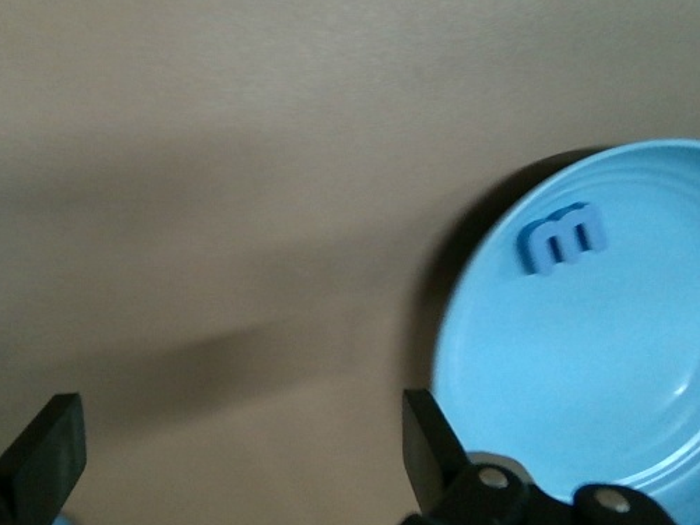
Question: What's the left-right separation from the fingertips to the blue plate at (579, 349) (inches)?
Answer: 6.1 inches to the right

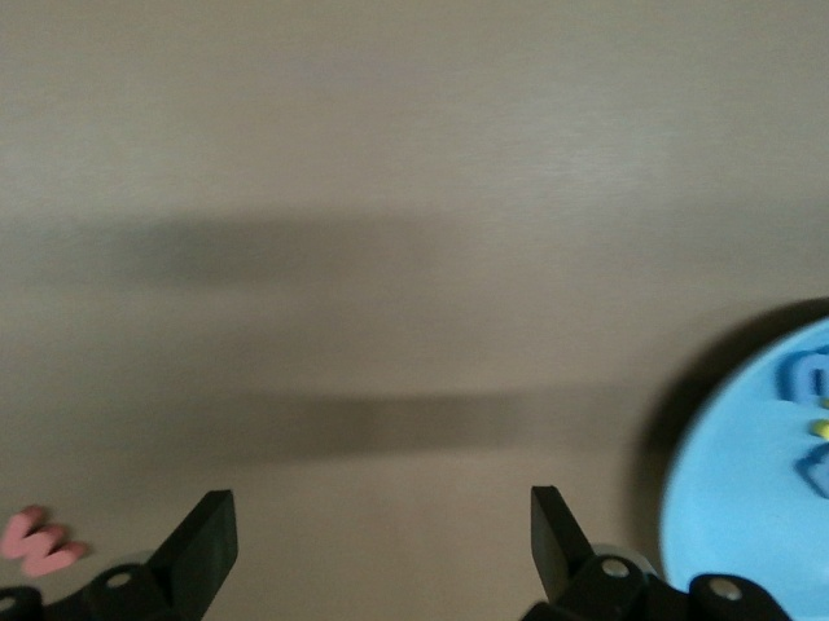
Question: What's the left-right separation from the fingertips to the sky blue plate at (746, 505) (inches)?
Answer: 6.9 inches to the right

